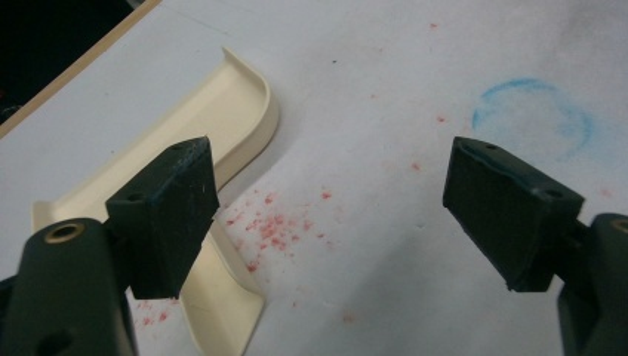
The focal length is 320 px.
The spot at pixel (x=400, y=31) is at a depth of 0.202 m.
Of the spot at pixel (x=542, y=315) and the spot at pixel (x=448, y=89), the camera is closer to the spot at pixel (x=542, y=315).
The distance from the camera to the spot at pixel (x=110, y=269) is 0.061 m.
Comparing the spot at pixel (x=523, y=89) and the spot at pixel (x=455, y=251), the more distant object is the spot at pixel (x=523, y=89).
The camera sees the spot at pixel (x=424, y=27) at a depth of 0.197 m.
The distance separating the spot at pixel (x=424, y=27) and the spot at pixel (x=110, y=269) is roughly 0.205 m.
